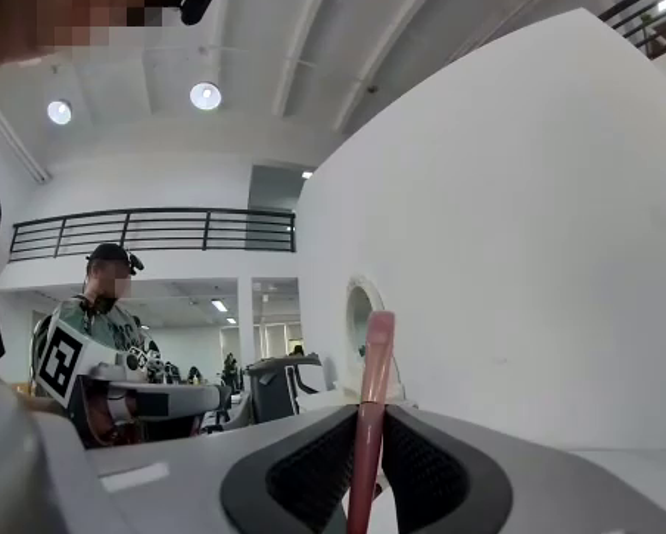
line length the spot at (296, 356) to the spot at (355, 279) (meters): 1.0
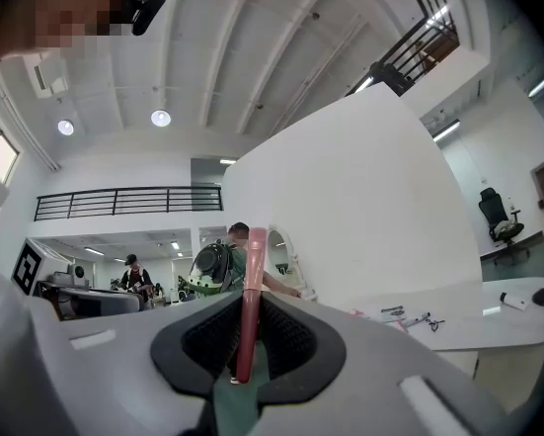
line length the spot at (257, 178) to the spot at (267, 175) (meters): 0.3
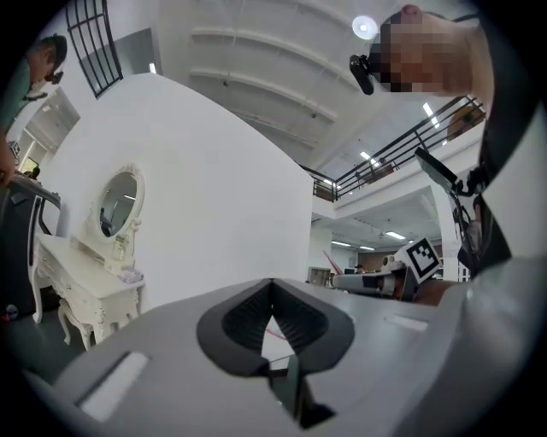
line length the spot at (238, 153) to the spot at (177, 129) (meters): 0.7
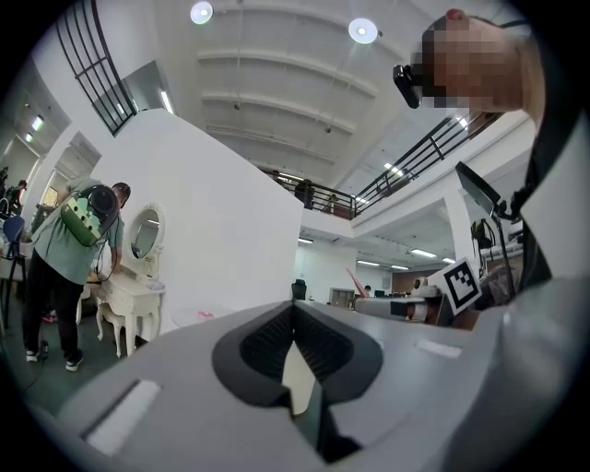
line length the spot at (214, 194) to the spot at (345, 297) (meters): 4.6
